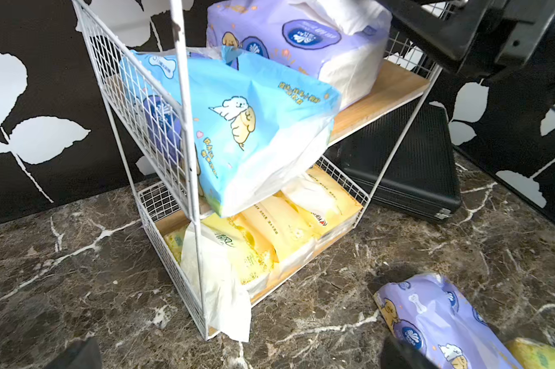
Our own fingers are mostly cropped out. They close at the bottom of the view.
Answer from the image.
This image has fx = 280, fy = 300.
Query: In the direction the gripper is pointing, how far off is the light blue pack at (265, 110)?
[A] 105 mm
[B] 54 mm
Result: [A]
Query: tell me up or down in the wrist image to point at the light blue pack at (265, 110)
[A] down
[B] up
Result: [B]
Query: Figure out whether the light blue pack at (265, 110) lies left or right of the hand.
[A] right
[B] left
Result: [A]
